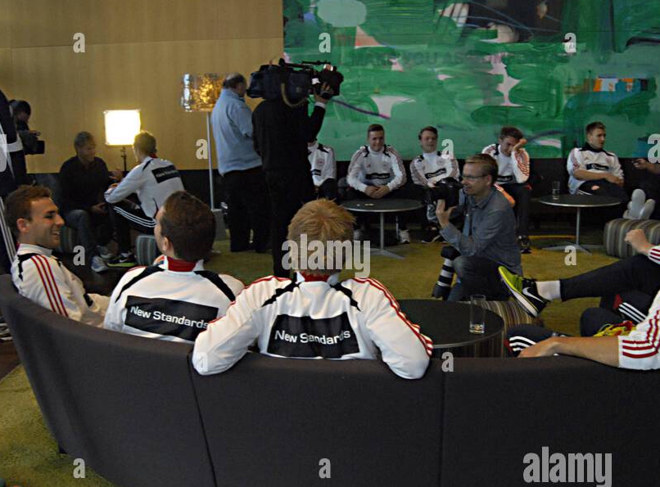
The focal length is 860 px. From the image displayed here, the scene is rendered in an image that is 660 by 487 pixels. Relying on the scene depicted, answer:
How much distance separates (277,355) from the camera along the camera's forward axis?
254 centimetres

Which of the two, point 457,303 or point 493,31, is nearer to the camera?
point 457,303

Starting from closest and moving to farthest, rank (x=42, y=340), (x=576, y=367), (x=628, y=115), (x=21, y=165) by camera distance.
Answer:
(x=576, y=367) → (x=42, y=340) → (x=21, y=165) → (x=628, y=115)

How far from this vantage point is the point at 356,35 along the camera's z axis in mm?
9154

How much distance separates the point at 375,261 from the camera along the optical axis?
24.5 ft

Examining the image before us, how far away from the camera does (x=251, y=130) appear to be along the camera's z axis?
7584 millimetres

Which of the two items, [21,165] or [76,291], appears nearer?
[76,291]

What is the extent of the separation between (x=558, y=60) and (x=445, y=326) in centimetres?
604

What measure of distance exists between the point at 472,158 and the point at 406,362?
2.57 meters

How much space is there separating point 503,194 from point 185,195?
2.31 m

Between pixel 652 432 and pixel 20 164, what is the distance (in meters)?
3.80

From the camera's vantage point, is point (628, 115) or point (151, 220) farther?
point (628, 115)

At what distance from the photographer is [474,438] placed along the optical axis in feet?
7.98

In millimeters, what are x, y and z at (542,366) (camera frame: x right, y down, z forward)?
(589, 341, 2379)

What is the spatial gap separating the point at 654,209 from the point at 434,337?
4.75 meters

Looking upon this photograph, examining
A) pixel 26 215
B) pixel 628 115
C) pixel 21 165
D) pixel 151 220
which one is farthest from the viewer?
pixel 628 115

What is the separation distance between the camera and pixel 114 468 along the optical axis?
2.97 metres

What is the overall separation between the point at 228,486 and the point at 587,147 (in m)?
7.04

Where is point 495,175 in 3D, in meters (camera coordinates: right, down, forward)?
(0.91, -0.37, 4.81)

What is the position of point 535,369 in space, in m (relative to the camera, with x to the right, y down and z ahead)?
(0.57, 0.35, 2.37)

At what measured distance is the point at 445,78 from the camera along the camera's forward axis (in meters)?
9.14

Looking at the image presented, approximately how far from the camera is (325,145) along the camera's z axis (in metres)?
9.15

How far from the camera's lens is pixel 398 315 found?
2444 millimetres
